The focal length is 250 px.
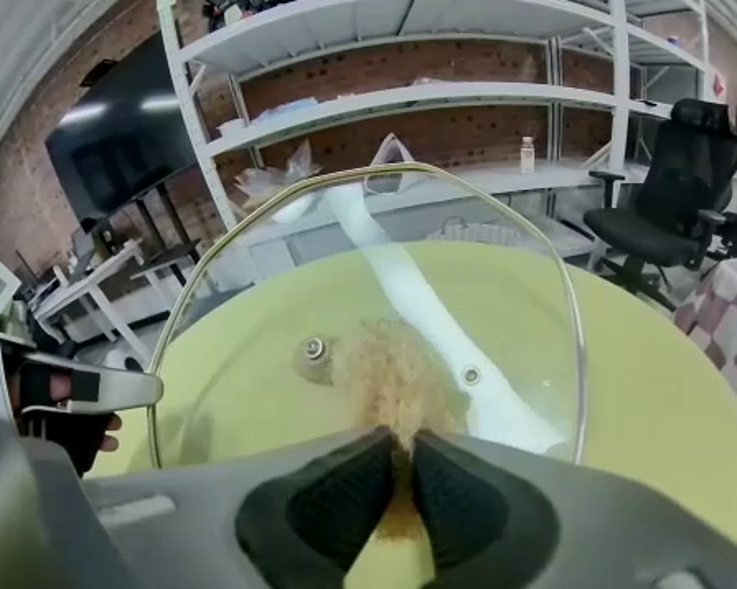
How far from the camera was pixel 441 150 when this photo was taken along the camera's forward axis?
1502mm

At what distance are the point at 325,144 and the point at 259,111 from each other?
18.50 inches

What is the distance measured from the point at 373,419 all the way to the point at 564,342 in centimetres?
16.3

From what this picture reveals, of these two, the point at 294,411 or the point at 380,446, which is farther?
the point at 294,411

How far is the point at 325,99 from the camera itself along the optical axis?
1.310 meters

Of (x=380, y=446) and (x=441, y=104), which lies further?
(x=441, y=104)

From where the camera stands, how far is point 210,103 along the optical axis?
4.036ft

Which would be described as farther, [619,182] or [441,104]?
[441,104]

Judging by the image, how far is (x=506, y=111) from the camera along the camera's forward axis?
4.348 ft

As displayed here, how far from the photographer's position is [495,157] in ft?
4.974

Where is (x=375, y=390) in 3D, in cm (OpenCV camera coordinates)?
(0.3, 4.6, 11.5)

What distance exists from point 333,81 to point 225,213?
3.379ft

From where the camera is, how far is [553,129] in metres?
1.300

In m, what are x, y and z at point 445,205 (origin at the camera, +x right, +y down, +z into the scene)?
(0.535, -0.633, 1.640)

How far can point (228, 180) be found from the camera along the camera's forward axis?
1.511 metres

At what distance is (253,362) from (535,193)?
208.6 centimetres

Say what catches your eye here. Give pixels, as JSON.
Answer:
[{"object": "scrubber", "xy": [391, 370]}, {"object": "glass lid", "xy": [511, 302]}]

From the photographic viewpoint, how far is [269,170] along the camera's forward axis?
3.386ft
